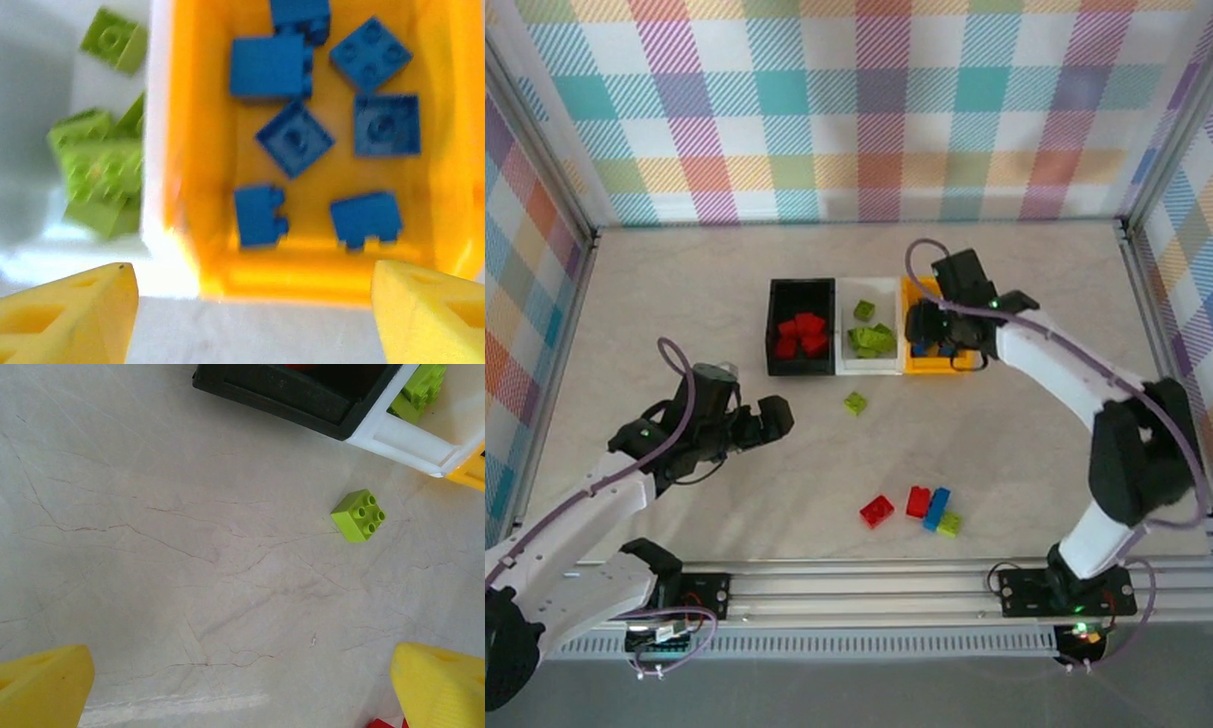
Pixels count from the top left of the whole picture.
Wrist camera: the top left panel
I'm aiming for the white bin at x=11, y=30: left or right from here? The answer is left.
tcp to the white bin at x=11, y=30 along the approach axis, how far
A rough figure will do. 14 centimeters more.
